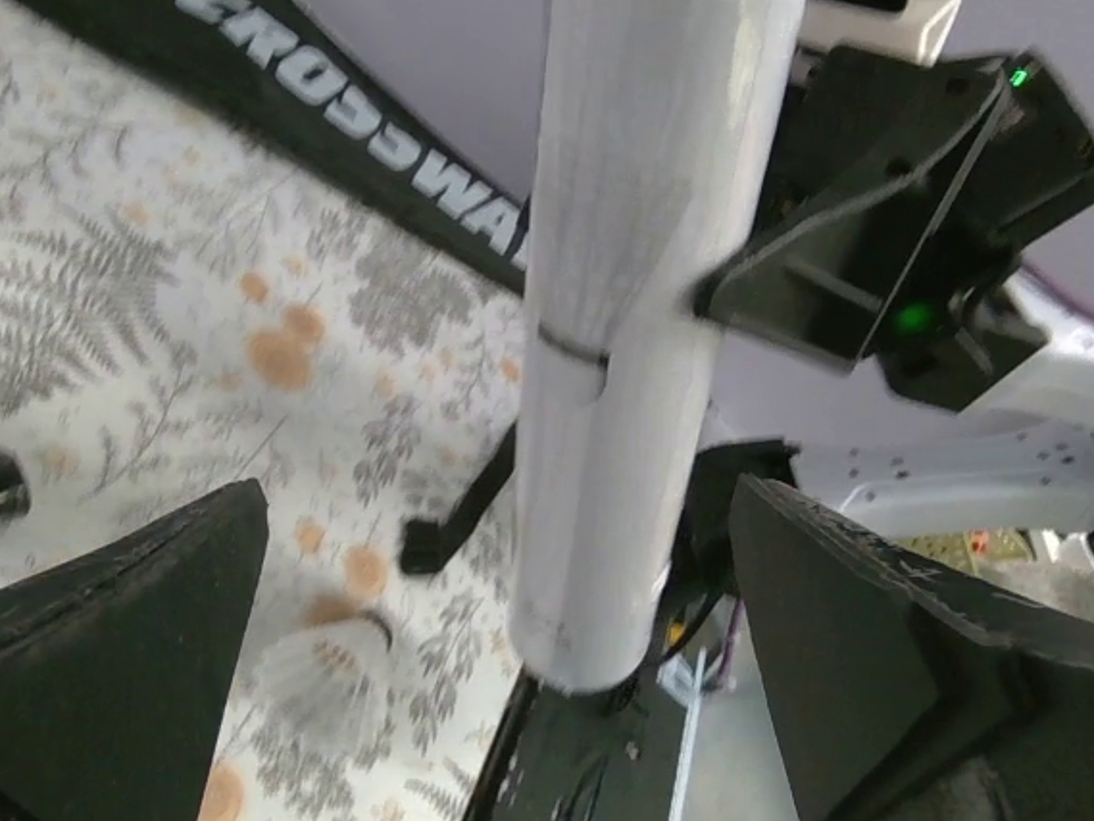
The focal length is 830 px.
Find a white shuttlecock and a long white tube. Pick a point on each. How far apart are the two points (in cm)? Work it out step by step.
White shuttlecock: pixel (327, 666), depth ≈ 42.0 cm
Long white tube: pixel (677, 0), depth ≈ 18.1 cm
Offset across the image ≈ 26.0 cm
Depth offset = 42.0 - 18.1 = 23.9 cm
Total distance = sqrt(offset across the image^2 + depth offset^2) = sqrt(26.0^2 + 23.9^2) = 35.3 cm
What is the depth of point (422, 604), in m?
0.482
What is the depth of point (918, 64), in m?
0.266
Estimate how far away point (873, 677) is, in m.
0.093
